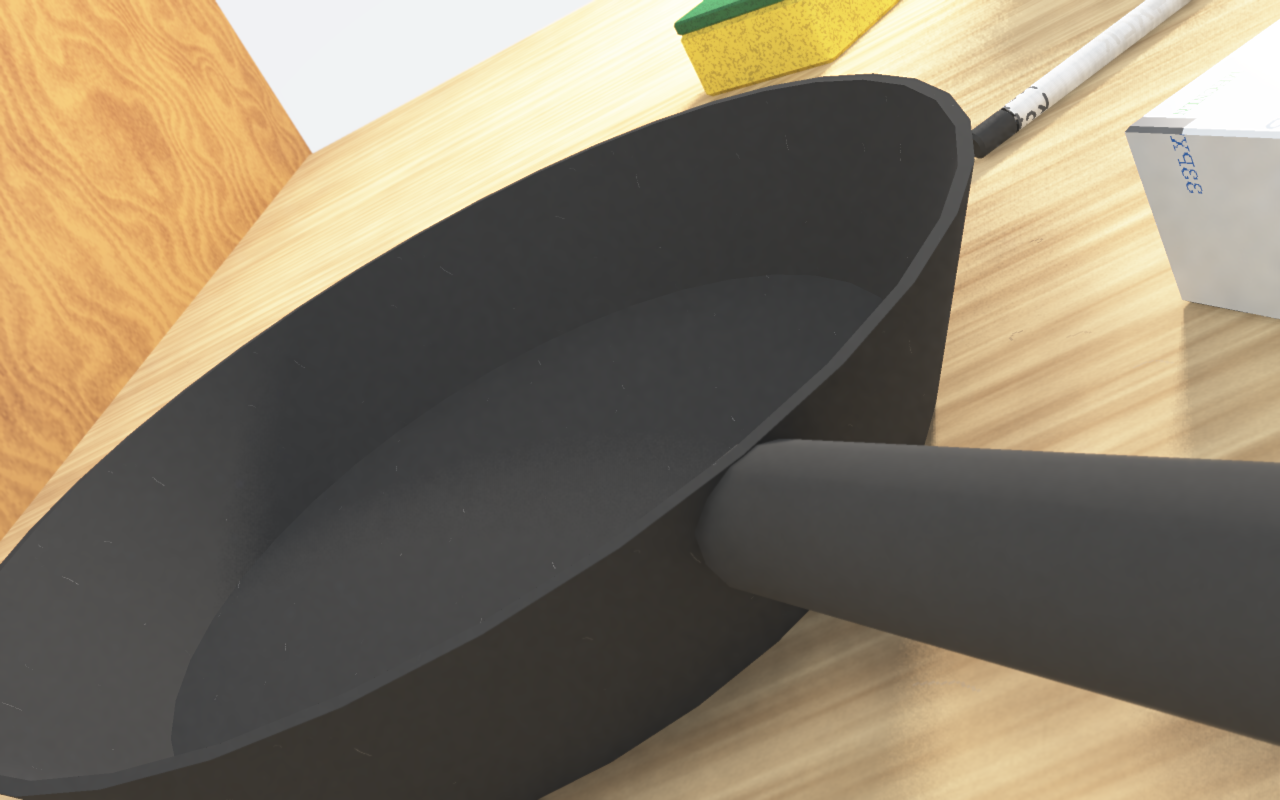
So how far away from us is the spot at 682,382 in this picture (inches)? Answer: 11.8
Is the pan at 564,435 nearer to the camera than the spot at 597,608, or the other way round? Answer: spot at 597,608
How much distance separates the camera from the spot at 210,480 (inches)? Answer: 13.5
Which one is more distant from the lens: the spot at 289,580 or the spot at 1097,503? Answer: spot at 289,580
